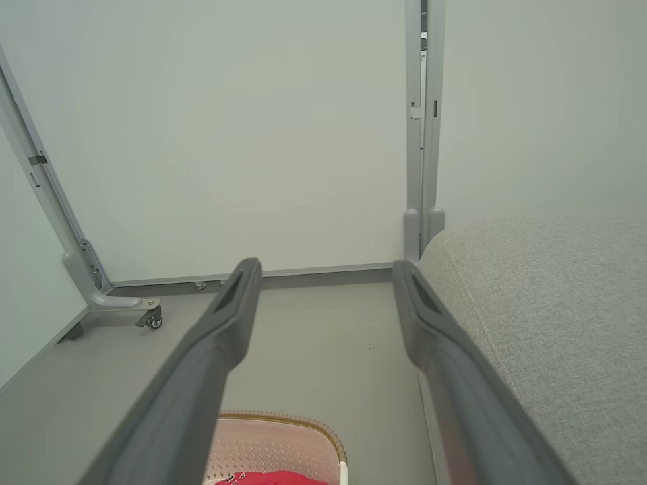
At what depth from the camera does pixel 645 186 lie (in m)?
0.813

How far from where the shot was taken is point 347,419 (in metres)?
0.626

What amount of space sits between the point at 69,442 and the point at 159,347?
0.883ft

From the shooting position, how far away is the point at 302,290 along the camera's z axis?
3.333ft

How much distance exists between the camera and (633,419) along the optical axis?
22.2 cm

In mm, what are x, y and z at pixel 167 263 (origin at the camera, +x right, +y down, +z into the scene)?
(-478, 66, 1001)

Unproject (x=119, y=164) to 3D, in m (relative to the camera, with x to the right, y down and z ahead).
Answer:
(-0.545, -0.210, 0.862)

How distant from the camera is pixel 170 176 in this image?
34.41 inches

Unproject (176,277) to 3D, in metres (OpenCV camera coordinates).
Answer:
(-0.459, 0.111, 1.023)

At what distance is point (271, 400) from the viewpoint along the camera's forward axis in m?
0.684

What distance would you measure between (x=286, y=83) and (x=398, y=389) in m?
0.710

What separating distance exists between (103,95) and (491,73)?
2.996ft

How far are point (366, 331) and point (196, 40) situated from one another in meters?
0.791

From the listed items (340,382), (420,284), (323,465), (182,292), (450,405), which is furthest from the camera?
(182,292)

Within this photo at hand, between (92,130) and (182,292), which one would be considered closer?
(92,130)

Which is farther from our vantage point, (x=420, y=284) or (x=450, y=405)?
(x=420, y=284)

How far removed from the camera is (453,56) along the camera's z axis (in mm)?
718

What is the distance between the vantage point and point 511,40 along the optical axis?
0.698 metres

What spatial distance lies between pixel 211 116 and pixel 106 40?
0.935ft

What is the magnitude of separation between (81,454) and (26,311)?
0.360 m

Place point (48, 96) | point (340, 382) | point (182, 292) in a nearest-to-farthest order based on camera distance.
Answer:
point (340, 382)
point (48, 96)
point (182, 292)

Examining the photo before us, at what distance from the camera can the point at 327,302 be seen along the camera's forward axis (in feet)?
3.119

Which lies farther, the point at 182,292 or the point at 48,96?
the point at 182,292
